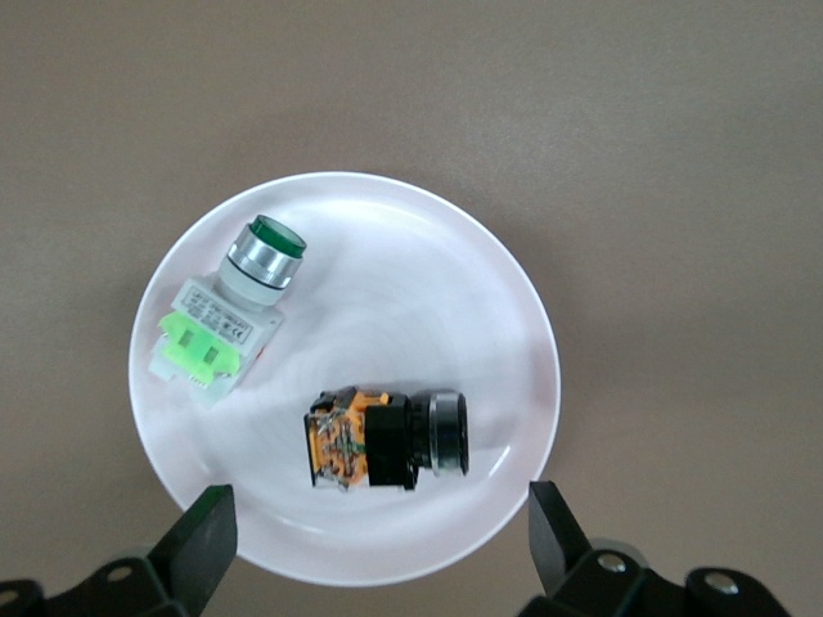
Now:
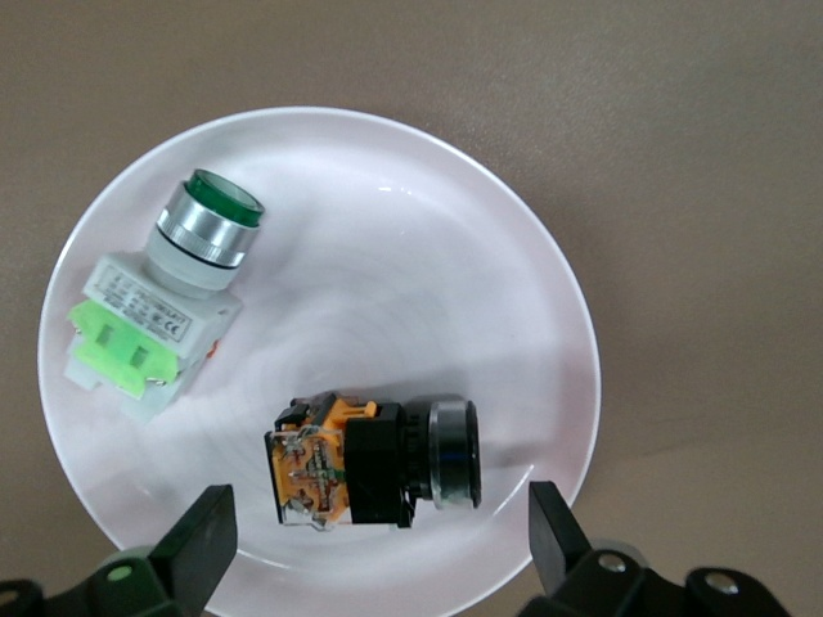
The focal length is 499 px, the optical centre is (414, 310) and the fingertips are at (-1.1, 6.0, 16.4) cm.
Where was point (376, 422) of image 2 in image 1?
[388, 408]
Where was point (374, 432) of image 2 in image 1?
[387, 415]
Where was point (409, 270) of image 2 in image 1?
[415, 292]
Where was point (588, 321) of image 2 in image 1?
[550, 334]
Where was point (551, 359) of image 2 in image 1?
[523, 362]
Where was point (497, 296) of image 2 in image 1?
[482, 313]
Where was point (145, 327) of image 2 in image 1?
[217, 332]
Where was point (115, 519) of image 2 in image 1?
[178, 485]
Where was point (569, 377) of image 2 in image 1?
[536, 376]
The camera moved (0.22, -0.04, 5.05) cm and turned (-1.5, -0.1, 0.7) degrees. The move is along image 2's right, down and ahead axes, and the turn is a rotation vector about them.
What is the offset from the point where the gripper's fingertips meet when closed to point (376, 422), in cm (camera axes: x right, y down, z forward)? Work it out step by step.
Same point in image 1: (388, 408)
Lens distortion: small
With the camera's turn undone = (388, 408) rotated by (1.5, 0.1, -0.7) degrees = (390, 395)
Parallax in y = 395 - 422 = -27 px
Pixels from centre = 395 - 310 = 85 px
Depth = (focal length * move down - pixels from centre * move ahead) / parallax = (499 * (-0.04) - 85 * 5.05) / (-27) = (-19.96 - 429.25) / (-27) = -449.21 / (-27) = 16.6 cm
Right of the camera = (x - centre x) * depth / focal length = (376 - 414) * 16.6 / 499 = -1.3 cm
Down from the camera = (y - centre y) * depth / focal length = (422 - 310) * 16.6 / 499 = 3.7 cm
Offset = (right, down, depth) - fingertips = (-1.3, 3.7, 16.6) - (-1.1, 6.0, 16.4) = (-0.2, -2.3, 0.2) cm
Between the fingers? no
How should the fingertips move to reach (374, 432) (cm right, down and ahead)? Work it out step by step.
Same point in image 1: (387, 415)
Lens distortion: small
With the camera's turn undone = (387, 415) rotated by (1.5, 0.1, -0.7) degrees = (389, 402)
Parallax in y = 402 - 432 = -30 px
Pixels from centre = 402 - 310 = 92 px
Depth = (focal length * move down - pixels from centre * move ahead) / parallax = (499 * (-0.04) - 92 * 5.05) / (-30) = (-19.96 - 464.6) / (-30) = -484.56 / (-30) = 16.2 cm
Right of the camera = (x - centre x) * depth / focal length = (374 - 414) * 16.2 / 499 = -1.3 cm
Down from the camera = (y - centre y) * depth / focal length = (432 - 310) * 16.2 / 499 = 4.0 cm
Offset = (right, down, depth) - fingertips = (-1.3, 4.0, 16.2) - (-1.1, 6.0, 16.4) = (-0.2, -2.0, -0.2) cm
Between the fingers? no
